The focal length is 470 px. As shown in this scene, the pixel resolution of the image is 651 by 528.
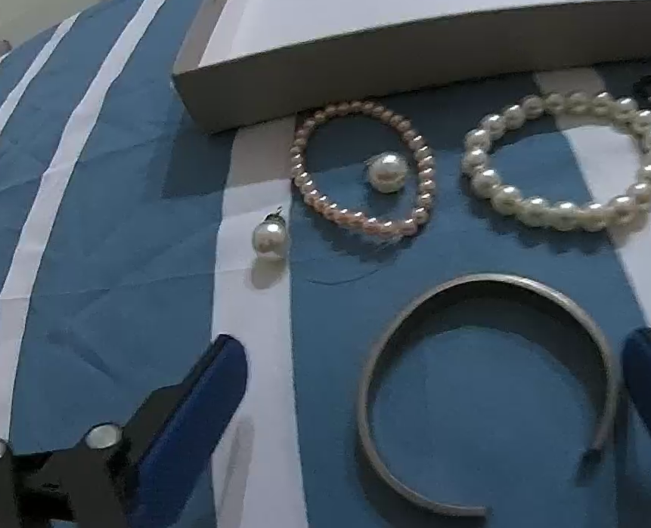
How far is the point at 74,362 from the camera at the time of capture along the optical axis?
0.158 metres

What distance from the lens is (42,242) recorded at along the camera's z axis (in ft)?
0.658

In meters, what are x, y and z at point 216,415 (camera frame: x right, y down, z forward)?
(-0.027, 0.035, 0.104)

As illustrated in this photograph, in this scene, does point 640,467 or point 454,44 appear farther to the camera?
point 454,44

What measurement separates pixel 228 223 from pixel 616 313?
133 millimetres

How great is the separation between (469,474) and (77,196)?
207 mm

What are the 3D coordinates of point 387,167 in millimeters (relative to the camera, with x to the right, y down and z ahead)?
(20, -32, 150)

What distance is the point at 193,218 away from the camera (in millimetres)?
177

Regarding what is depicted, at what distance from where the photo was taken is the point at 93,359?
157 mm

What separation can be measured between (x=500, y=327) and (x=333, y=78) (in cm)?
11.3

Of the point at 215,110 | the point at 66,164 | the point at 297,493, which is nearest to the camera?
the point at 297,493

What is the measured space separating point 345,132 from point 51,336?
14.8cm

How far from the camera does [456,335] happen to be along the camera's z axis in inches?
4.93

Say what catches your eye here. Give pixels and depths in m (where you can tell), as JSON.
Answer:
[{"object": "larger white pearl bracelet", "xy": [565, 160]}, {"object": "loose pearl", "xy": [385, 173], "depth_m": 0.151}, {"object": "open grey cuff", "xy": [488, 394], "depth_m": 0.114}, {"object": "shallow grey tray", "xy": [497, 47], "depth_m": 0.156}]

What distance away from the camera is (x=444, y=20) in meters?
0.146

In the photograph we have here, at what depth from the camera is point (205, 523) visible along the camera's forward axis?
11.7 centimetres

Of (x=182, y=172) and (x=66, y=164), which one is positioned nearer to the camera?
(x=182, y=172)

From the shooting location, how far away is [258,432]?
0.419 ft
